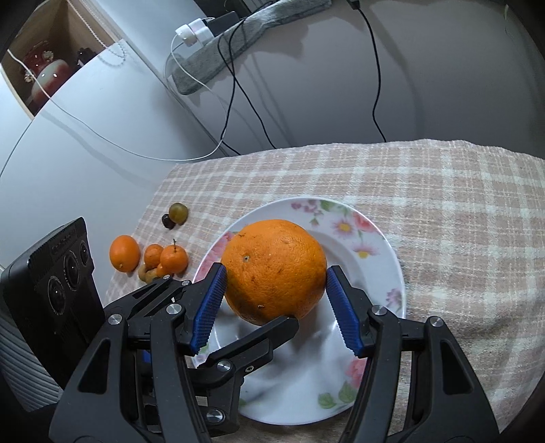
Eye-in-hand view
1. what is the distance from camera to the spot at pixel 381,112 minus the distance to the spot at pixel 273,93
-6.7 cm
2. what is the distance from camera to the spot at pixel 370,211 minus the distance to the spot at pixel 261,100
-23.4 cm
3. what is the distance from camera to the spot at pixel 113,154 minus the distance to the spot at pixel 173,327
30.9 cm
